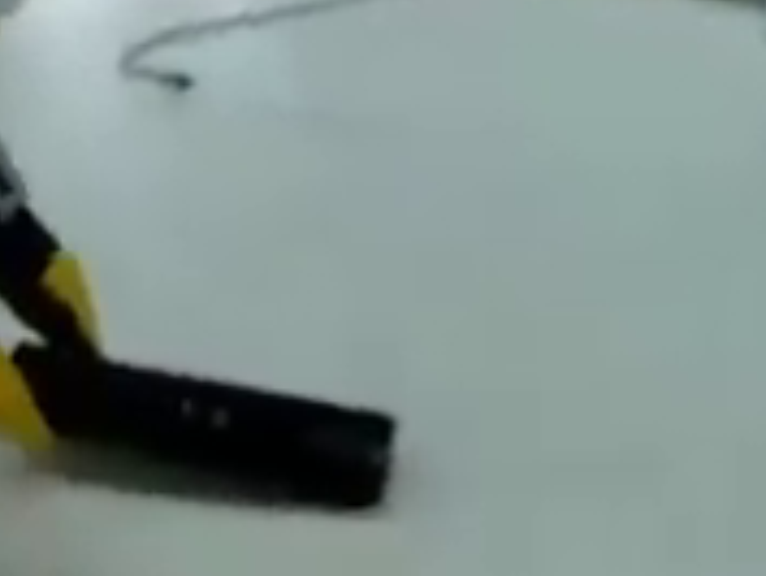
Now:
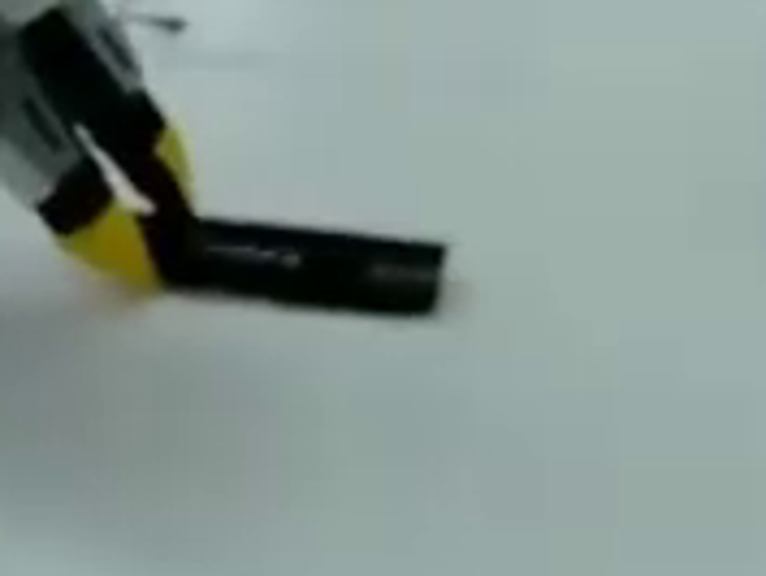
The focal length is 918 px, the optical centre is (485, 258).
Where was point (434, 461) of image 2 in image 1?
[435, 520]
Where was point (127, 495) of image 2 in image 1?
[130, 552]
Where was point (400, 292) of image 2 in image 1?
moved
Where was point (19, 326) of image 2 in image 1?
hidden
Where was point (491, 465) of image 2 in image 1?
[490, 524]
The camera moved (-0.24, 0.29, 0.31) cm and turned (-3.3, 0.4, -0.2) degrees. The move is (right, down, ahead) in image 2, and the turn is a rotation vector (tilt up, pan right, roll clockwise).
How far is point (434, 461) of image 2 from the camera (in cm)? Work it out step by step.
Match in image 1: (435, 520)
Lens distortion: small
Without the rotation = (435, 520) rotated by (3.3, -0.4, 0.2) degrees = (429, 464)
Shift in x = 429 - 434 = -5 px, too small to triangulate
Depth by eye ~ 30.2 cm
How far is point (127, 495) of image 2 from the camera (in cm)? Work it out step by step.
Match in image 1: (130, 552)
Lens distortion: too large to triangulate
Depth by eye ~ 27.8 cm
